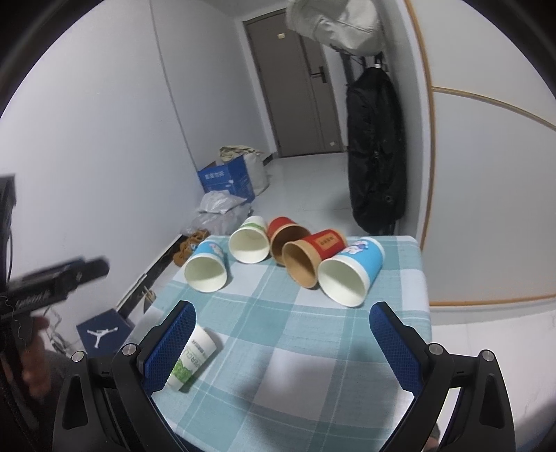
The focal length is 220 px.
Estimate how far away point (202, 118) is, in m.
1.445
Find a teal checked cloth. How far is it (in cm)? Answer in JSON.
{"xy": [298, 376], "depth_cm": 20.1}
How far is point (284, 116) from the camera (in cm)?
232.7
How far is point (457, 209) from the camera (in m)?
0.323
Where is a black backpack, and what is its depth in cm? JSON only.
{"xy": [377, 175], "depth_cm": 48.1}
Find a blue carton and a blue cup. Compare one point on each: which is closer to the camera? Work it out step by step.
Blue carton: at (230, 176), depth ≈ 140.4 cm
Blue cup: at (346, 276), depth ≈ 27.1 cm
Compare the depths: 27.1 < 140.4
Answer: blue cup
